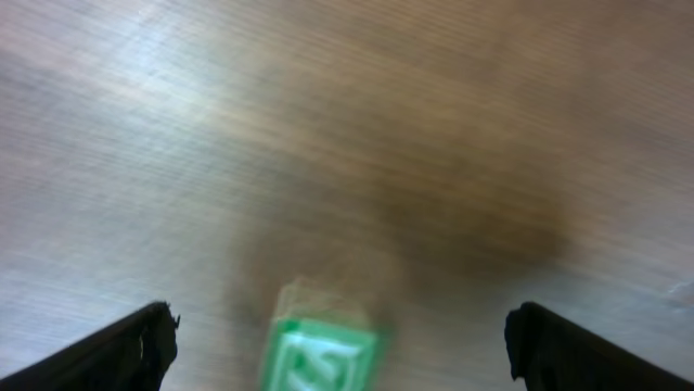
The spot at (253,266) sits five inches from the camera.
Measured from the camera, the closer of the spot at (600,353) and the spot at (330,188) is the spot at (600,353).
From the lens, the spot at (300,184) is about five inches away.
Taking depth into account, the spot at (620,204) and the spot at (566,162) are one inch apart.
